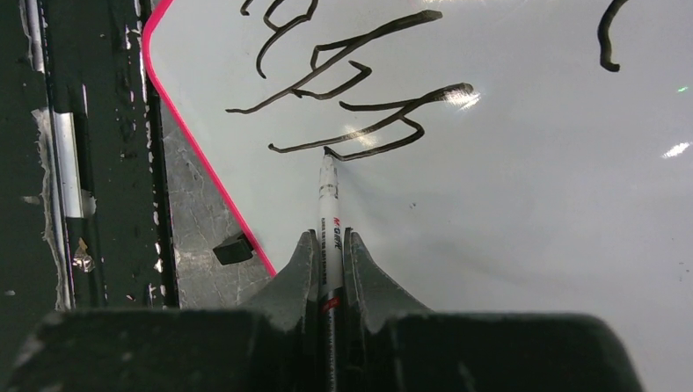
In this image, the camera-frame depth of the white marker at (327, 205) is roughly 0.153 metres.
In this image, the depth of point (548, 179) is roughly 0.145 metres.
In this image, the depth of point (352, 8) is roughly 0.157 metres.
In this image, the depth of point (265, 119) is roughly 0.200 metres.
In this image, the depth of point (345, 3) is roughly 0.157 metres.
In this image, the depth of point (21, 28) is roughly 0.235 metres.
